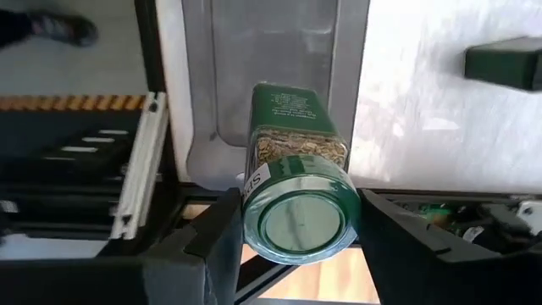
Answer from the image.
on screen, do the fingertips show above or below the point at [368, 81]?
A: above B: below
B

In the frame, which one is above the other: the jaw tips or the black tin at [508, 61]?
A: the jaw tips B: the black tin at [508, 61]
B

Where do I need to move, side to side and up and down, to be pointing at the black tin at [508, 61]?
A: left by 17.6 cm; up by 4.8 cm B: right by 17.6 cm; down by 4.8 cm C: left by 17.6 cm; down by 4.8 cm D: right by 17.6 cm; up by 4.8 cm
D

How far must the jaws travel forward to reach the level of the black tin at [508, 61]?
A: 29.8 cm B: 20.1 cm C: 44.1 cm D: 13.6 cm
D

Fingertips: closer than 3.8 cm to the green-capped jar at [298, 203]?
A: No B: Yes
B

